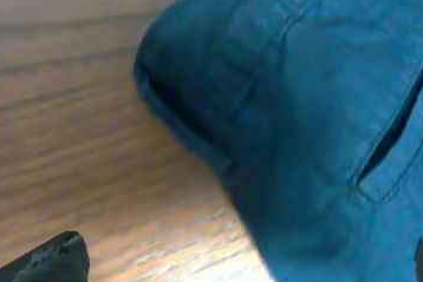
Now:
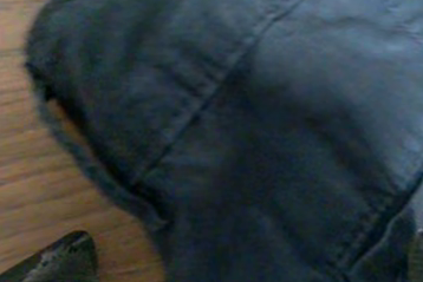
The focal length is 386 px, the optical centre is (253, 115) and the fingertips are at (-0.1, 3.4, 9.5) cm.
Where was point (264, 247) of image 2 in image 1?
[302, 177]
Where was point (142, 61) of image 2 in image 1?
[215, 56]
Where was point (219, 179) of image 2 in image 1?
[264, 134]
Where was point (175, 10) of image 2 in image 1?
[230, 21]
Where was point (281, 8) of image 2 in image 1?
[297, 15]
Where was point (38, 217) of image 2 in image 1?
[140, 166]
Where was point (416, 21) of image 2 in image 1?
[385, 18]
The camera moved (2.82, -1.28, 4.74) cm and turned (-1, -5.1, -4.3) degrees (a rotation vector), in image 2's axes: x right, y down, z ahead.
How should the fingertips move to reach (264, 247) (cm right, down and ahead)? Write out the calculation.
Match in image 1: (302, 177)
Lens distortion: small
Without the rotation = (302, 177) rotated by (1, 5.1, 4.3) degrees = (333, 176)
Parallax in y = 176 - 247 = -71 px
Pixels from centre = 176 - 115 = 61 px
Depth = (focal length * move down - pixels from centre * move ahead) / parallax = (386 * (-1.28) - 61 * 4.74) / (-71) = (-494.08 - 289.14) / (-71) = -783.22 / (-71) = 11.0 cm
Right of the camera = (x - centre x) * depth / focal length = (264 - 253) * 11.0 / 386 = 0.3 cm
Down from the camera = (y - centre y) * depth / focal length = (247 - 115) * 11.0 / 386 = 3.8 cm
From the fingertips = (right, down, depth) - fingertips = (0.3, 3.8, 11.0) - (-0.1, 3.4, 9.5) = (0.4, 0.4, 1.5) cm
Between the fingers? maybe
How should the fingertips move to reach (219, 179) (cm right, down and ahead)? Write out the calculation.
Match in image 1: (264, 134)
Lens distortion: small
Without the rotation = (264, 134) rotated by (1, 5.1, 4.3) degrees = (297, 129)
Parallax in x = 297 - 219 = 78 px
Pixels from centre = 297 - 253 = 44 px
Depth = (focal length * move right - pixels from centre * move ahead) / parallax = (386 * 2.82 - 44 * 4.74) / 78 = (1088.52 - 208.56) / 78 = 879.96 / 78 = 11.3 cm
Right of the camera = (x - centre x) * depth / focal length = (219 - 253) * 11.3 / 386 = -1.0 cm
Down from the camera = (y - centre y) * depth / focal length = (179 - 115) * 11.3 / 386 = 1.9 cm
From the fingertips = (right, down, depth) - fingertips = (-1.0, 1.9, 11.3) - (-0.1, 3.4, 9.5) = (-0.9, -1.5, 1.8) cm
Between the fingers? no
